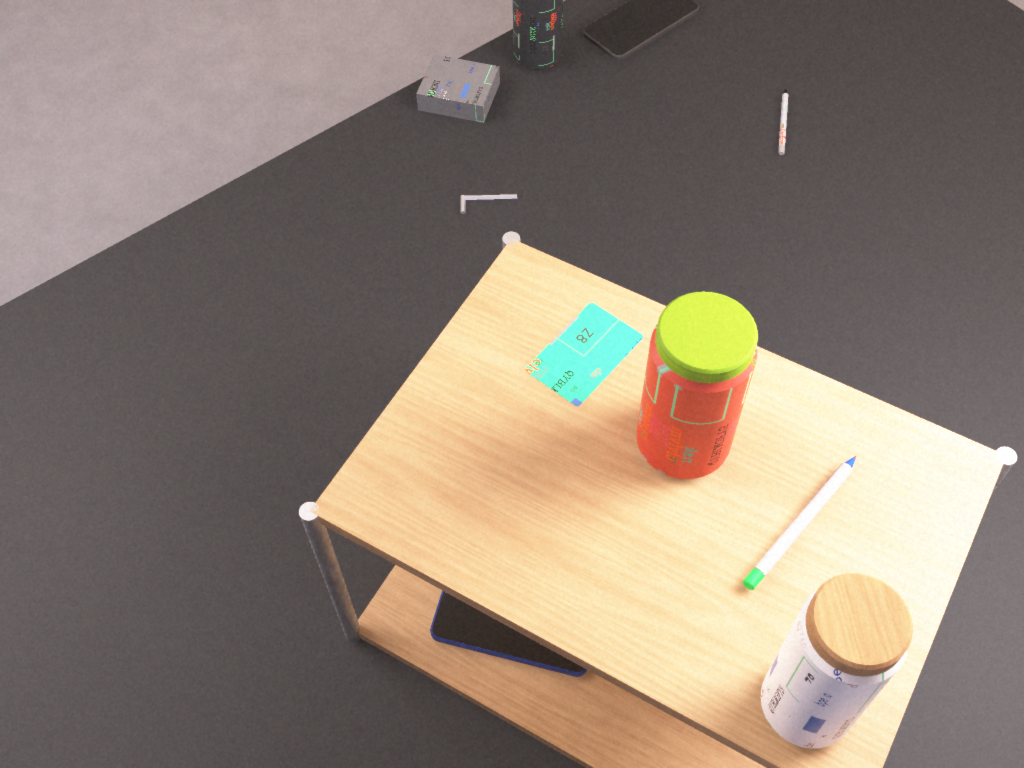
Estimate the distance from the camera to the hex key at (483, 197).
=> 4.3 ft
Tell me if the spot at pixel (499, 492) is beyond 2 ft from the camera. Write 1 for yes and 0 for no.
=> 1
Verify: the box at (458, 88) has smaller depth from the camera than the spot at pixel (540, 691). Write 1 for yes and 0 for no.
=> 0
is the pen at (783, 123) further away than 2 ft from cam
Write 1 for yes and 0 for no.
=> 1
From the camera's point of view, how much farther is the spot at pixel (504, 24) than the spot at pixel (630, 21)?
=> 3.5 ft
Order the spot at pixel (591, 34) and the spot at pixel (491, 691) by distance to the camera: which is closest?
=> The spot at pixel (491, 691)
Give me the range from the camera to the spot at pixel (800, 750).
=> 2.4 ft
